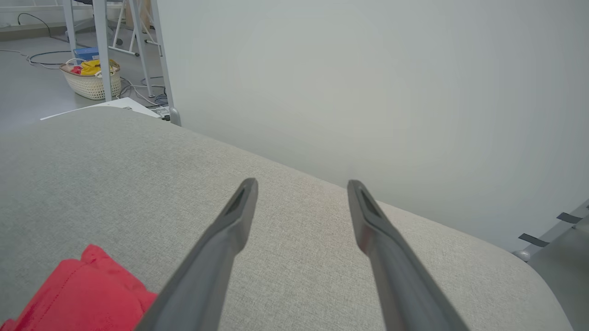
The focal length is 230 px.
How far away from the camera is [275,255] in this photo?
0.301m

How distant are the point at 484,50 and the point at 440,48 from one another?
0.242 ft

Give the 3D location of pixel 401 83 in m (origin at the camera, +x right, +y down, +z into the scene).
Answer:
(0.233, -0.176, 0.480)

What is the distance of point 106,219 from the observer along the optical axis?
30.2cm

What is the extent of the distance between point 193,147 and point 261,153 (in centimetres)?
30.3

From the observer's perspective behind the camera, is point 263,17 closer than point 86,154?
No

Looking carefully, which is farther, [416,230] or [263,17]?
[263,17]

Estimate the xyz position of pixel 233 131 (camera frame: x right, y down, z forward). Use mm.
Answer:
(-202, -116, 766)

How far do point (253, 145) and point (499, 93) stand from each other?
63.6 cm

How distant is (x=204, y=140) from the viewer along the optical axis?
20.25 inches

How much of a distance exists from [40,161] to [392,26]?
0.690m

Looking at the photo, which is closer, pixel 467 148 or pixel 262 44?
pixel 467 148

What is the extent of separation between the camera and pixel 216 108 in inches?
29.46

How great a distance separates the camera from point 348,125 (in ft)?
1.909

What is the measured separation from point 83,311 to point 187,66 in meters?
0.701

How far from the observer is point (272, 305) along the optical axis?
253mm

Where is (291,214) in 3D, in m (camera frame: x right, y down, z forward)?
(-0.002, 0.079, 0.362)

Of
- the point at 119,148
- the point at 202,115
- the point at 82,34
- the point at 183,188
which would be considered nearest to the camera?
the point at 183,188

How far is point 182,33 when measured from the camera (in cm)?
65.1

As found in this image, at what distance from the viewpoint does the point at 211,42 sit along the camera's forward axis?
24.59 inches

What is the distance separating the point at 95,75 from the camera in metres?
1.208

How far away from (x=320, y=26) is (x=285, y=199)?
38.3 centimetres

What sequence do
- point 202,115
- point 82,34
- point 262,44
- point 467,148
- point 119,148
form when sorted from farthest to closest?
point 82,34
point 202,115
point 262,44
point 467,148
point 119,148
